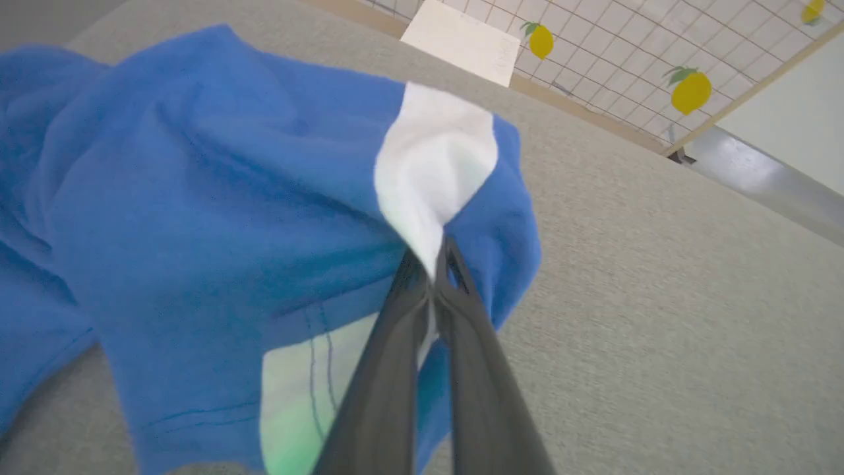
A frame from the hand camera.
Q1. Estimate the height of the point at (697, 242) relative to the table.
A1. It's 0.0 centimetres up.

